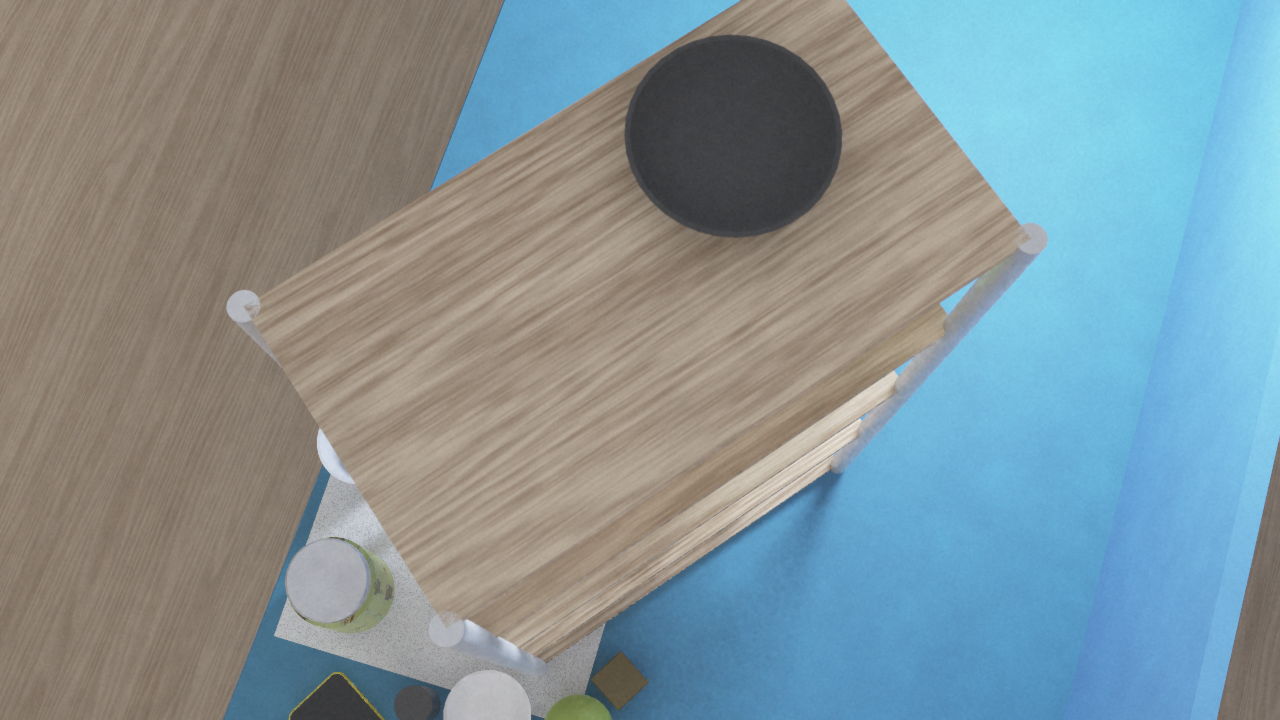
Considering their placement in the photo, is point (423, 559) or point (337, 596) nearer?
point (423, 559)

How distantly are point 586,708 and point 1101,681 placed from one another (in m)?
0.49

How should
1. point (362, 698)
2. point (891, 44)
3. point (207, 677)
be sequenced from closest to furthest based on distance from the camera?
point (362, 698) < point (891, 44) < point (207, 677)

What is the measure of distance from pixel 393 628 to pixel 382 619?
0.050ft

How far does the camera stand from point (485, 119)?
5.142 feet

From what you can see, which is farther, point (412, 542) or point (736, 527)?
point (736, 527)

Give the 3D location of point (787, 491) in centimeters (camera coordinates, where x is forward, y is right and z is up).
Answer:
(145.2, 15.4, -13.7)

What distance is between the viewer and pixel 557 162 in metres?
0.77

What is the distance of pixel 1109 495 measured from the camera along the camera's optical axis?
1.47 meters

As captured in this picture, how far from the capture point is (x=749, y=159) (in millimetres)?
767

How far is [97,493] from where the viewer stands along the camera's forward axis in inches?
85.03

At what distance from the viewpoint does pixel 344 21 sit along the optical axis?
7.731 feet

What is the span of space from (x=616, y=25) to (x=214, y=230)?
0.96 meters

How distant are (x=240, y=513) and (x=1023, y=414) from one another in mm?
1236

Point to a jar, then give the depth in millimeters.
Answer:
(339,585), 1309 millimeters

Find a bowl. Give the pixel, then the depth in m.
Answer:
(733, 136), 0.770 m

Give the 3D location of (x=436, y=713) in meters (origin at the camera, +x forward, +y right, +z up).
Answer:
(1.395, -0.204, -0.354)

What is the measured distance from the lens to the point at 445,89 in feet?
7.64

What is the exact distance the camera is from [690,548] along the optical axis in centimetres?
125.8
